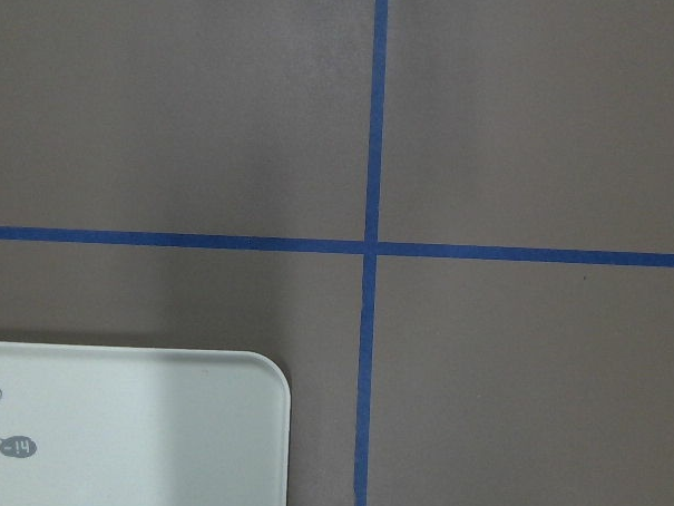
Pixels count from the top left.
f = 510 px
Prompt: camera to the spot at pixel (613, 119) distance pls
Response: 39.4 cm

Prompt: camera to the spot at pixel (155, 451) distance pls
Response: 38.2 cm

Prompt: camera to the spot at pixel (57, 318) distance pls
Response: 38.6 cm

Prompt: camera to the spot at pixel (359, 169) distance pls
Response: 39.1 cm

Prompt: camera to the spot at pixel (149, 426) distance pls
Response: 38.3 cm

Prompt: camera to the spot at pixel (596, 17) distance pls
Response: 39.6 cm

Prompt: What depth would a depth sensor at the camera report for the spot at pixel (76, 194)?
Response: 38.9 cm

